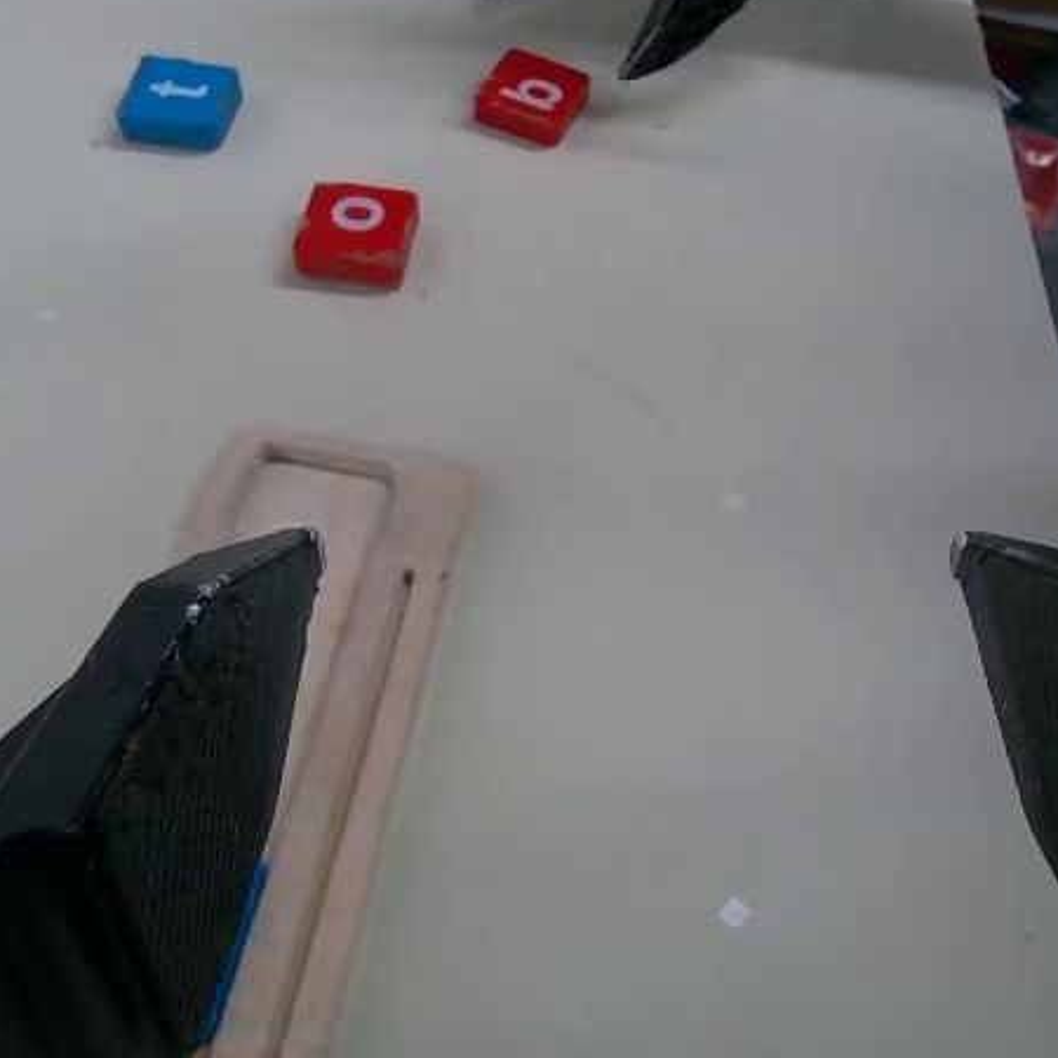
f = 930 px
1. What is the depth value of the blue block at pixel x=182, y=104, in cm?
26.6 centimeters.
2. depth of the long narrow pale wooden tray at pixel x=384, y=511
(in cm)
20.6 centimeters.
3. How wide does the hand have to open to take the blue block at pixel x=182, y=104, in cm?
3.1 centimeters.
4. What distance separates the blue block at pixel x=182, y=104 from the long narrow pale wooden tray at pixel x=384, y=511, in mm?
148 millimeters.
